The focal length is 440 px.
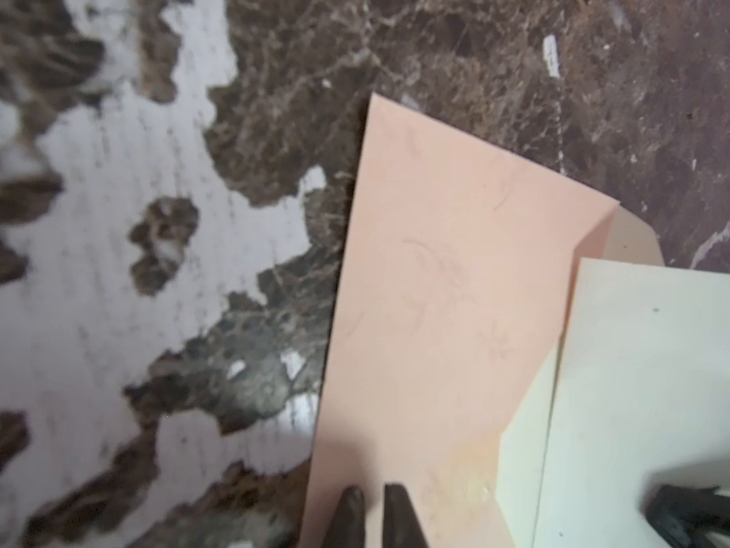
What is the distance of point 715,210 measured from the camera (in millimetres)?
220

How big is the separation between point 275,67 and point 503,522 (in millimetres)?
133

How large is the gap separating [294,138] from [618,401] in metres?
0.133

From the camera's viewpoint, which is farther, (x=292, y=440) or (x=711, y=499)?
(x=711, y=499)

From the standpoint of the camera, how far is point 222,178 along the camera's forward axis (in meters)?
0.073

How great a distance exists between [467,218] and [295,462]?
65 mm

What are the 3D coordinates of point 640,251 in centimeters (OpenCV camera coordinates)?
(10.8, -0.9, 17.2)

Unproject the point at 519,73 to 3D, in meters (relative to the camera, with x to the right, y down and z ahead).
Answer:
(0.041, -0.050, 0.114)

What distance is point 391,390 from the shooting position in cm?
10.1

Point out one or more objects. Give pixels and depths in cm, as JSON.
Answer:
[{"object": "envelope", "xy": [438, 308], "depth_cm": 10.7}]

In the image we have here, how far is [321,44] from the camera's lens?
0.080 meters

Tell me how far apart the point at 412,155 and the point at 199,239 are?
4.8cm

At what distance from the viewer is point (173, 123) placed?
0.221 feet

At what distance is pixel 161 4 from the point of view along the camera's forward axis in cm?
6.4

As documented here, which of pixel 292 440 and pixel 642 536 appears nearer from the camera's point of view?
pixel 292 440

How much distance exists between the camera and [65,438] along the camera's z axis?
0.214ft

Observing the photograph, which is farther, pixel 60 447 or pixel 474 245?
pixel 474 245

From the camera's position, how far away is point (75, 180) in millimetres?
61
